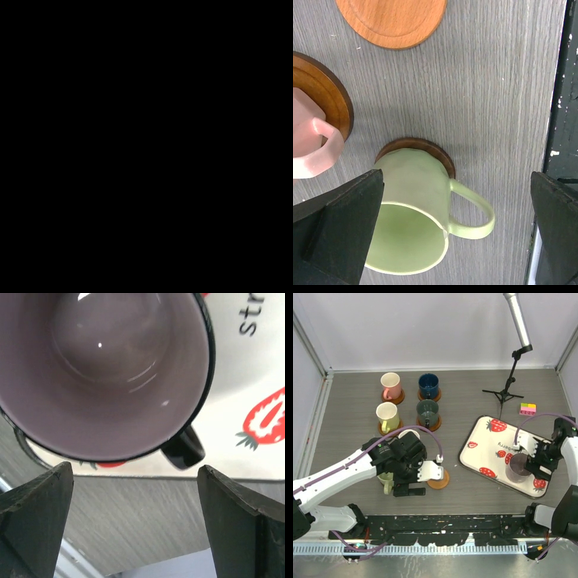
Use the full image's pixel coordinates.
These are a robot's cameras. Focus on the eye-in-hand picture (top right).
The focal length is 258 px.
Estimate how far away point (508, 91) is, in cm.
24.0
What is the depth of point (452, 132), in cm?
26.3
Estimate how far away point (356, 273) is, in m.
0.11
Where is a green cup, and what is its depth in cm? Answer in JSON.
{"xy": [411, 220], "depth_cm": 27.4}
